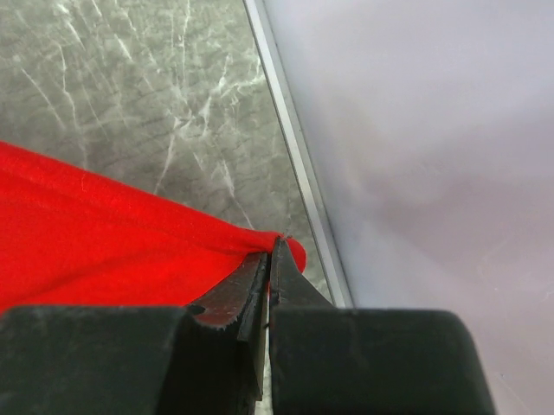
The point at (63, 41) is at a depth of 26.8 cm.
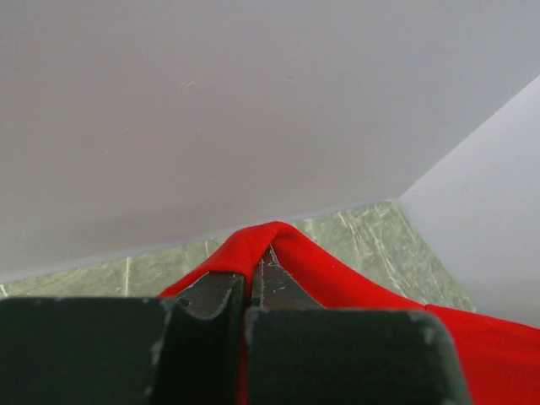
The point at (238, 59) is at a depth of 19.6 cm.
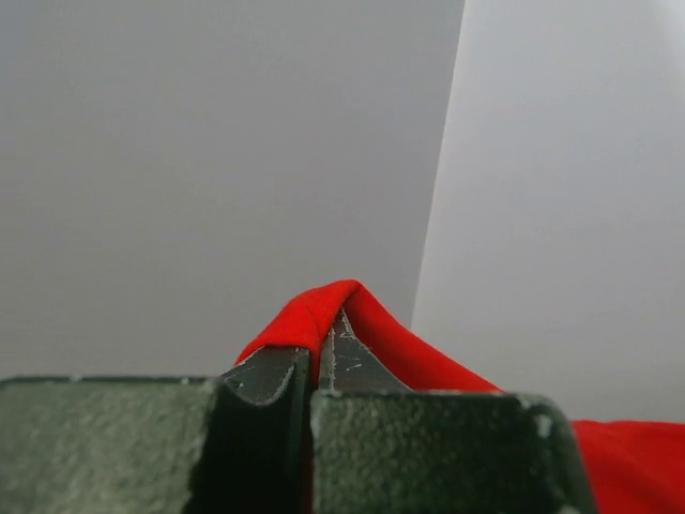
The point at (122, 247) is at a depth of 45.2 cm.
